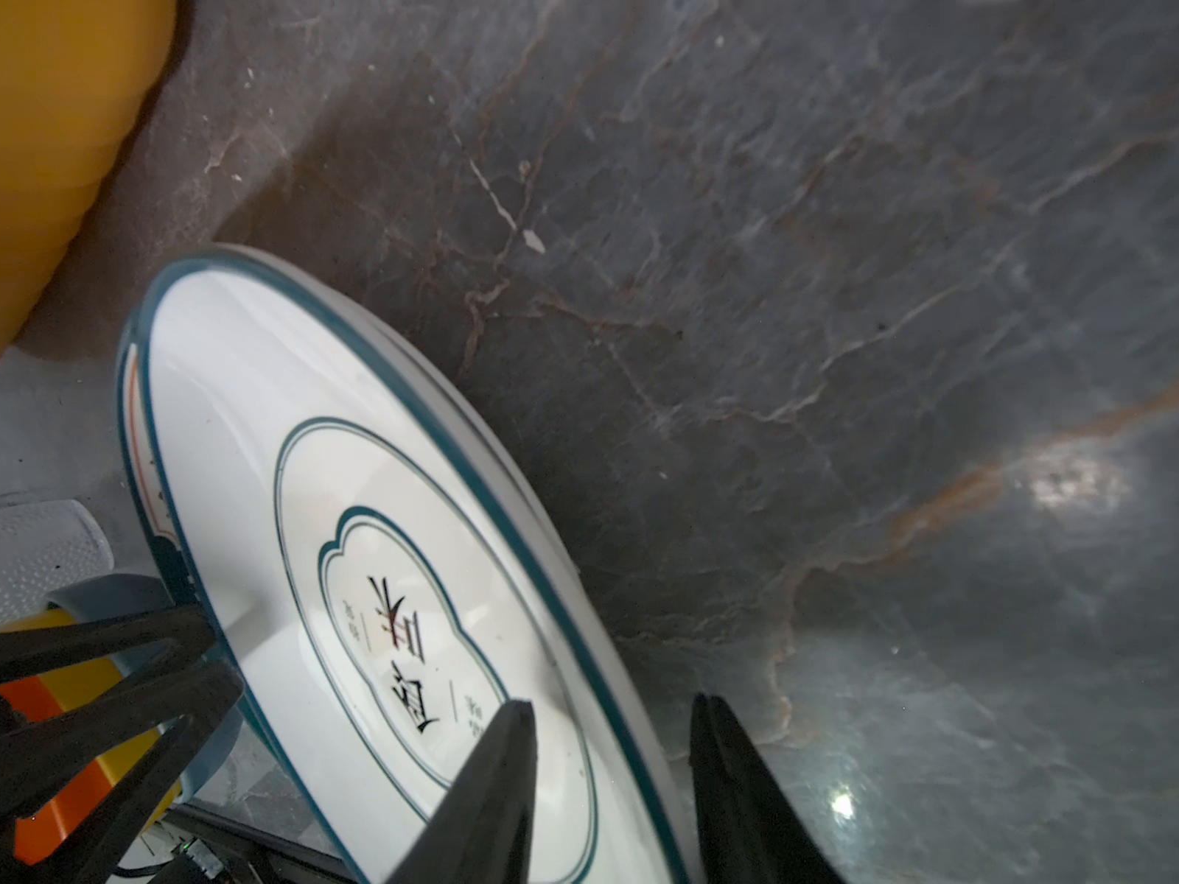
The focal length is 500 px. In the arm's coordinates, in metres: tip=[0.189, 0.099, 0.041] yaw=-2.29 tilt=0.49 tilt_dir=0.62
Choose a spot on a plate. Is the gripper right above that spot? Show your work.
Plate: pixel (263, 428)
Where the gripper would land: (669, 607)
Offset right in the image ≈ -0.115 m
Offset up in the image ≈ 0.034 m
Image right, in the arm's axes = (cos(yaw), sin(yaw)) = (cos(-2.29), sin(-2.29)) = (-0.659, -0.752)
Image up, in the arm's axes = (-sin(yaw), cos(yaw)) = (0.752, -0.659)
Move = offset right × image right + offset up × image up = -0.115 × (-0.659, -0.752) + 0.034 × (0.752, -0.659) = (0.101, 0.064) m
New position = tip + move = (0.189, 0.099) + (0.101, 0.064) = (0.290, 0.163) m
Distance to move = √(0.101² + 0.064²) = 0.120 m
Lined up (within 0.02 m)? 0.120 ≥ 0.02, so no
